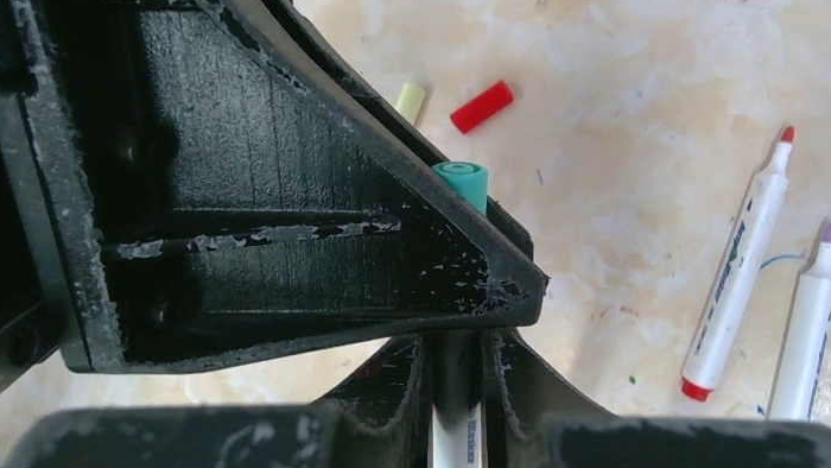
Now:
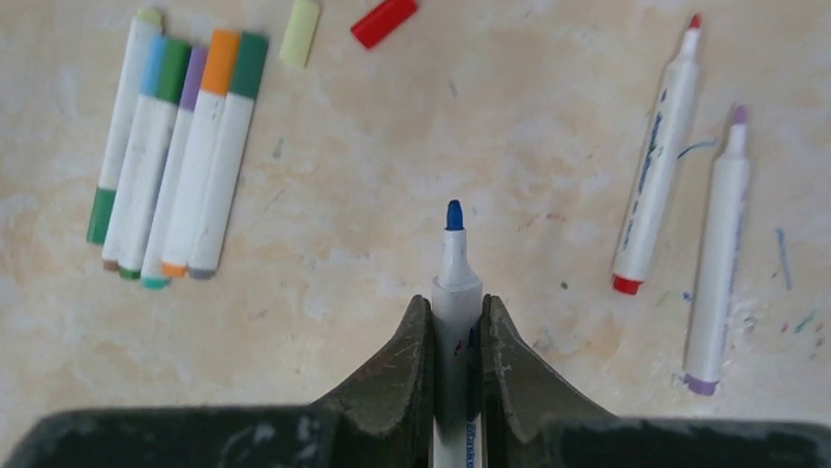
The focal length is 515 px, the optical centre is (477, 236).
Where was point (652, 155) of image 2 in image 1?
[732, 263]
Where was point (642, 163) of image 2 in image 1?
[722, 270]
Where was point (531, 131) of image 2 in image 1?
[612, 224]
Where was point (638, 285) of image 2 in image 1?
[708, 393]
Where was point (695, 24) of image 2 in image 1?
[787, 136]
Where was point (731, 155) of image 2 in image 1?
[819, 271]
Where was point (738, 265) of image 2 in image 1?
[820, 386]
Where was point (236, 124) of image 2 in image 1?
hidden
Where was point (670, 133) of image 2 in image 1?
[753, 243]
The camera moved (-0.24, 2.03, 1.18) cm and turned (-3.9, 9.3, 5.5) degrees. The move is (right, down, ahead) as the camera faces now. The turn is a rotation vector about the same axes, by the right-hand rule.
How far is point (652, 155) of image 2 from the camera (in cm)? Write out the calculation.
Same point in image 1: (732, 263)
Lens distortion: small
Without the rotation = (732, 263) rotated by (3.9, -9.3, -5.5) degrees = (635, 208)
Disparity in y = 208 - 155 = 53 px
Pixels from centre = 208 - 236 = -28 px
Depth = (focal length * move down - pixels from centre * move ahead) / disparity = (515 * 2.03 - (-28) * 1.18) / 53 = (1045.45 - (-33.04)) / 53 = 1078.49 / 53 = 20.3 cm
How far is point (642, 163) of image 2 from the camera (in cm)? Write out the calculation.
Same point in image 1: (722, 270)
Lens distortion: small
Without the rotation = (722, 270) rotated by (3.9, -9.3, -5.5) degrees = (626, 216)
Disparity in y = 216 - 163 = 53 px
Pixels from centre = 216 - 236 = -20 px
Depth = (focal length * move down - pixels from centre * move ahead) / disparity = (515 * 2.03 - (-20) * 1.18) / 53 = (1045.45 - (-23.6)) / 53 = 1069.05 / 53 = 20.2 cm
